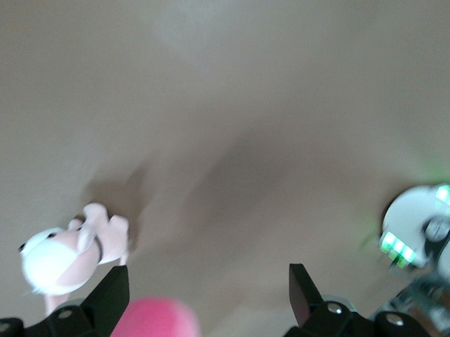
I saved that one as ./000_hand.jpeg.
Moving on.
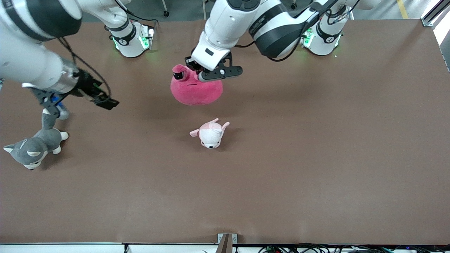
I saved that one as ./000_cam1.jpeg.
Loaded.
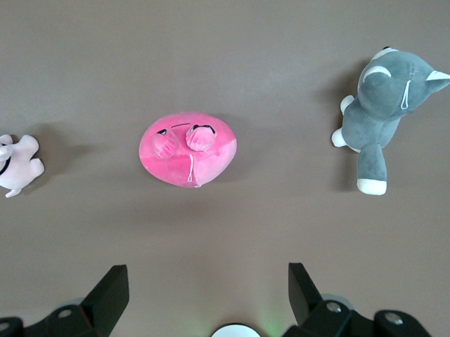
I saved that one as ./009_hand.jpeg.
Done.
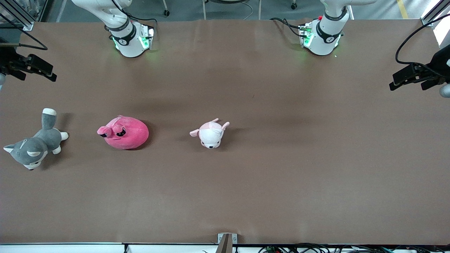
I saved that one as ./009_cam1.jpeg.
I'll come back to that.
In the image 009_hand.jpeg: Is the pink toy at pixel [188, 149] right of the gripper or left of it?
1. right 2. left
2.

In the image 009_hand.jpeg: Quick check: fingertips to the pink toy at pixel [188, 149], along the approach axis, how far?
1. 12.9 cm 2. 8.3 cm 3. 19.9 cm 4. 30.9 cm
4.

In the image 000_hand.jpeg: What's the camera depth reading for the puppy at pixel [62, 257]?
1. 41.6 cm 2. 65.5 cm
1.

